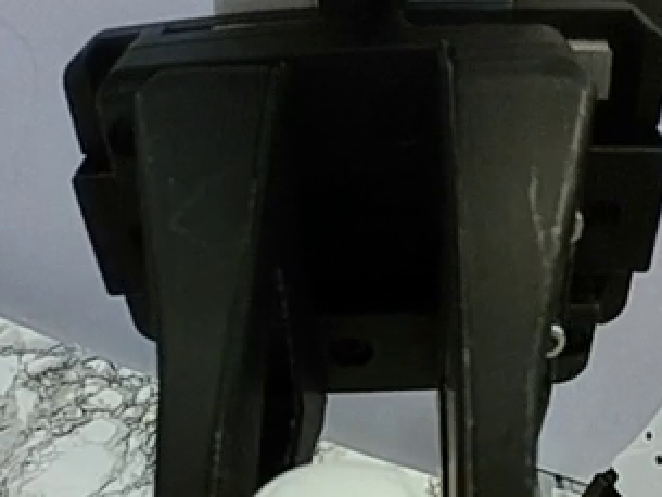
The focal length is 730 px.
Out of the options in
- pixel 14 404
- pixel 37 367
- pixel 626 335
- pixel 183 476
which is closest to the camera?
pixel 183 476

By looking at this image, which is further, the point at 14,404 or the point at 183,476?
the point at 14,404

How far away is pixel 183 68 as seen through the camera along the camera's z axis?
10.4 centimetres

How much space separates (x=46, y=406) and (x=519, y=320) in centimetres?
53.4

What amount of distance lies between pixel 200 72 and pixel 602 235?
0.075 metres

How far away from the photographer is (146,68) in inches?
4.18

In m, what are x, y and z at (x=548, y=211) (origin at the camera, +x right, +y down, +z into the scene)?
(0.025, -0.004, 0.083)

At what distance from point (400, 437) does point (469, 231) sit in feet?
1.994

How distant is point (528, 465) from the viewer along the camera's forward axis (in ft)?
0.219

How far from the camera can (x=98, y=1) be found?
0.582 metres

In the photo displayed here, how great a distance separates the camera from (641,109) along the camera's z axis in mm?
117

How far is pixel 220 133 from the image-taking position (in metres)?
0.094

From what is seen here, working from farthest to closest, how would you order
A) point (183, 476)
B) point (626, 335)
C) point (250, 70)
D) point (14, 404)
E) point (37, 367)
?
point (626, 335) > point (37, 367) > point (14, 404) > point (250, 70) > point (183, 476)

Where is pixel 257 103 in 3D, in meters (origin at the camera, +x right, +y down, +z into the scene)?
(-0.010, -0.020, 0.097)

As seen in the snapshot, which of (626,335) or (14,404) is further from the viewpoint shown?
(626,335)

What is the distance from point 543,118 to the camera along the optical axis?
9.1 centimetres

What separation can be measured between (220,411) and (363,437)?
24.02 inches

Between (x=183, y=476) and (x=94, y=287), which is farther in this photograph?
(x=94, y=287)

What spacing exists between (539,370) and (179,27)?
8.3cm

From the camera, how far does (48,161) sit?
63.6 centimetres

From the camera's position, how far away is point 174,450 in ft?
0.228

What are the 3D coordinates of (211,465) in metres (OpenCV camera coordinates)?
(-0.012, 0.021, 0.068)
